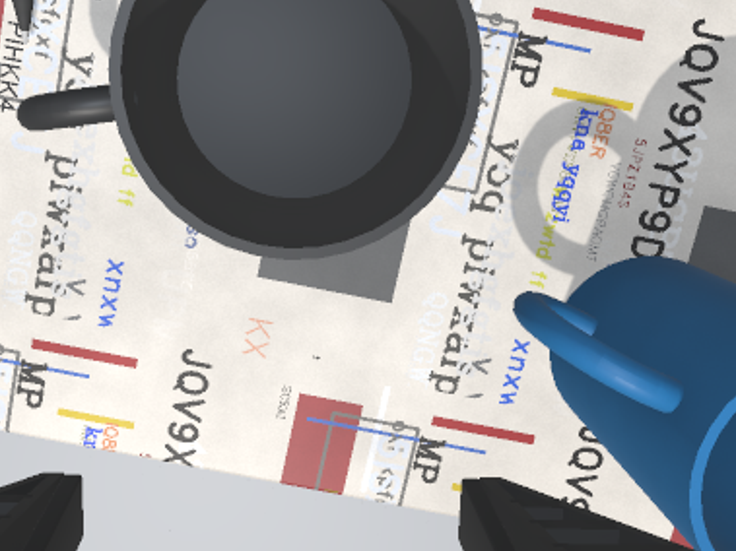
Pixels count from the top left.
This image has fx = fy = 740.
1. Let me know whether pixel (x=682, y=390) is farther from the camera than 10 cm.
Yes
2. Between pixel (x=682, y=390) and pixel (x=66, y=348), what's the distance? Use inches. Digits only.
8.4
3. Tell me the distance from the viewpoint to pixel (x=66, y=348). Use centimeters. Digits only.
28.2
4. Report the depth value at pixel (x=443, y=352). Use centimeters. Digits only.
29.8
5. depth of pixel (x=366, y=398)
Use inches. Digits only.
11.8
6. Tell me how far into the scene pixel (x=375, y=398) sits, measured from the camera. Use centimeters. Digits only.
30.0
